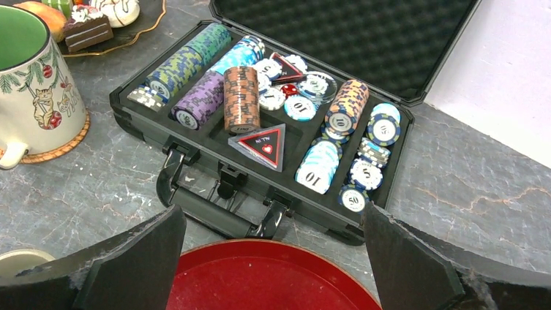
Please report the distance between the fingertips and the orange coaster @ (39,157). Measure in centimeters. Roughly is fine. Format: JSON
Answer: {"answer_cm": 33}
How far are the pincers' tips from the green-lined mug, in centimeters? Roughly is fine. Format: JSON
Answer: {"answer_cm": 29}
